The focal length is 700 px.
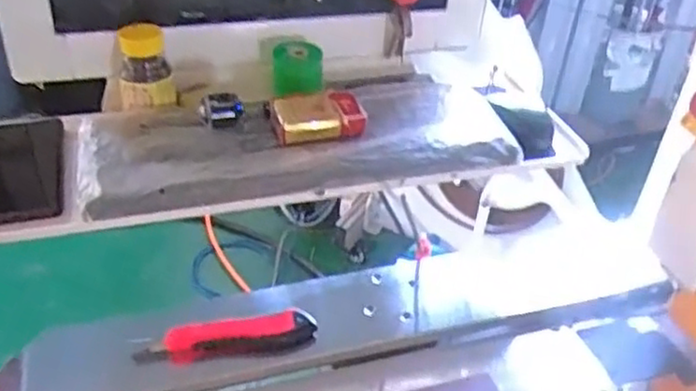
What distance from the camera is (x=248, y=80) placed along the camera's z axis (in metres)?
0.865

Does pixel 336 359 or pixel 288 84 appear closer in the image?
pixel 336 359

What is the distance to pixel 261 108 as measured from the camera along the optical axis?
2.530ft

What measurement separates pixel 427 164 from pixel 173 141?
259 mm

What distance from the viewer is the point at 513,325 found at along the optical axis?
2.785ft

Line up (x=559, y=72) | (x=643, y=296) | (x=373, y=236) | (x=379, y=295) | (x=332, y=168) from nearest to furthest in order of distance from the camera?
(x=332, y=168), (x=379, y=295), (x=643, y=296), (x=373, y=236), (x=559, y=72)

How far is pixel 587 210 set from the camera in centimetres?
195.6

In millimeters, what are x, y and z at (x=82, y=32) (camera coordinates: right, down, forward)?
(-308, -189, 813)

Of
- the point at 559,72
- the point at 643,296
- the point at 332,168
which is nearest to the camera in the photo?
the point at 332,168

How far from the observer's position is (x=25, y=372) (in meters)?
0.798

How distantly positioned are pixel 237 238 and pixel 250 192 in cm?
158.8

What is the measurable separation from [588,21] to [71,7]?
2312 millimetres

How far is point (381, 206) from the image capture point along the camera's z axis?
2274mm

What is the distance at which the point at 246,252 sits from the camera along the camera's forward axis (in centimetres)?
223.9

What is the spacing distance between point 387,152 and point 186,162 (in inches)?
8.19

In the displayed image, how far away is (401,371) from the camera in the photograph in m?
0.803

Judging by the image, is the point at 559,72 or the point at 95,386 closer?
the point at 95,386

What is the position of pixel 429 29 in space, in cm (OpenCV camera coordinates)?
(10.8, -21.9, 92.4)

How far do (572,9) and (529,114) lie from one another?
2032 mm

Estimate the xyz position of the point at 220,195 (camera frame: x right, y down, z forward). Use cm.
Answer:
(-12.3, 0.0, 67.6)

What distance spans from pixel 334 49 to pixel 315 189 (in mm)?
263

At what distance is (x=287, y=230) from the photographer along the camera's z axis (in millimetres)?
2272

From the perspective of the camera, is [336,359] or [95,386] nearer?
[336,359]
